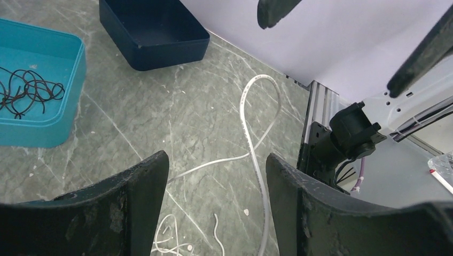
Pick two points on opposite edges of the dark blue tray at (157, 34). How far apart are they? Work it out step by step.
True span ≈ 21.2 cm
Edges: (109, 35), (209, 35)
Span in the image = 209 - 109 = 100 px
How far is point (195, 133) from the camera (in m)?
0.429
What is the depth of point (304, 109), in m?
0.605
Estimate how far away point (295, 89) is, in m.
0.643
